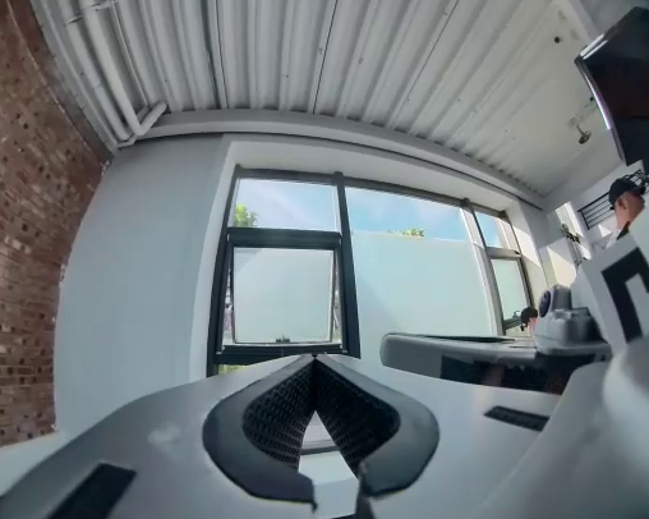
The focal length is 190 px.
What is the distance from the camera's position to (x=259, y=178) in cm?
164.7

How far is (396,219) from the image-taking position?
5.994 feet

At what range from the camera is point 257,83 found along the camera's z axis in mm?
1142

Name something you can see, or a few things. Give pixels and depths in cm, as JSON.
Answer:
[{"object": "pale screen", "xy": [284, 294], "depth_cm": 151.4}]

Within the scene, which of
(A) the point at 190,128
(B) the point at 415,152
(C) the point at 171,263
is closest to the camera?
(C) the point at 171,263

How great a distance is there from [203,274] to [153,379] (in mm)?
641

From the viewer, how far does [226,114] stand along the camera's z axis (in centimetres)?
125.9

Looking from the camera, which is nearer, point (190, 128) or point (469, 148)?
point (190, 128)

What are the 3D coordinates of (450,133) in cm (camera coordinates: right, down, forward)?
(131.4, -129.1, 160.4)

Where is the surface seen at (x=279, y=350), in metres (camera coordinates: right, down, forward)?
(-0.286, 0.589, 1.146)

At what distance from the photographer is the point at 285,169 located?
5.529ft

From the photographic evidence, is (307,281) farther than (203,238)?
Yes

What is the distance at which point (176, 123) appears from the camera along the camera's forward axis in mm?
1140

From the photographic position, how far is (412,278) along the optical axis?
5.336 ft

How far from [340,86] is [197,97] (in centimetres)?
118.8

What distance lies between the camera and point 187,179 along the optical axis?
1114mm

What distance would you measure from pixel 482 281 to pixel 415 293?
1000 millimetres

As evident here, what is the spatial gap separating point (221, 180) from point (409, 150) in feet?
5.434
